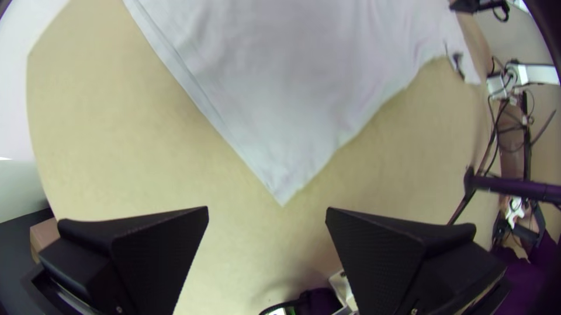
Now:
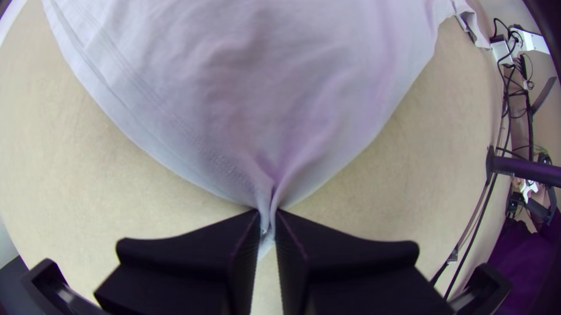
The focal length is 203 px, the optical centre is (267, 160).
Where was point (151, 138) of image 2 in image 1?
[223, 115]
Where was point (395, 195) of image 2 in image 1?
[372, 179]
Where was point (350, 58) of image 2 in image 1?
[347, 87]
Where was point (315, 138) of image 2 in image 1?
[320, 131]
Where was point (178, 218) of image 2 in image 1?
[230, 167]
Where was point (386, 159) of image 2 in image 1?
[366, 152]
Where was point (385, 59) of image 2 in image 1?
[372, 89]
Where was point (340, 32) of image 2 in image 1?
[343, 69]
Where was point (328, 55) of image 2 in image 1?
[333, 84]
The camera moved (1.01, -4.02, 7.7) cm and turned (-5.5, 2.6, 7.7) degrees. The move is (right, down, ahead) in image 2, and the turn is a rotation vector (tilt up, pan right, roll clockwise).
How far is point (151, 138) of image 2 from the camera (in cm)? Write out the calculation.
In image 1: (223, 115)
Lens distortion: too large to triangulate
Depth ≈ 10.1 cm
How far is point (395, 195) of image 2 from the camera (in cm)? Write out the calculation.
In image 1: (372, 179)
Lens distortion: too large to triangulate
Depth ≈ 13.2 cm
